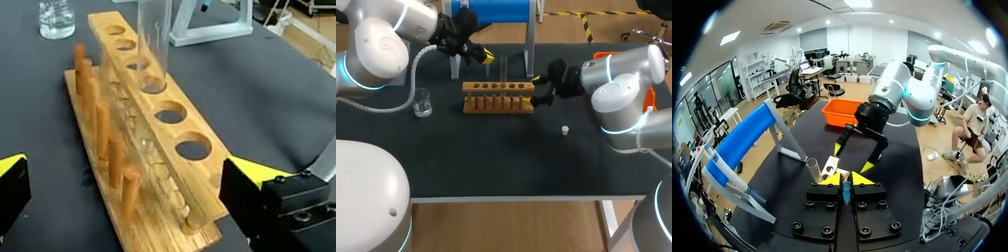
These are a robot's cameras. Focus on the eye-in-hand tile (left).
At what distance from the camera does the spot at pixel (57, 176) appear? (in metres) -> Close to 0.226m.
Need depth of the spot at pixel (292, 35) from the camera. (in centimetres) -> 232.4cm from the camera.
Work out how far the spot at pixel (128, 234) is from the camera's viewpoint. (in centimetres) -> Somewhere near 18.6cm.
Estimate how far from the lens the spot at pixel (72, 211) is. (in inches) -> That's 8.1in.
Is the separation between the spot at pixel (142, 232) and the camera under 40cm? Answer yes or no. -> Yes.
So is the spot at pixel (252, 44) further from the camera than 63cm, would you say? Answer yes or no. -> No.
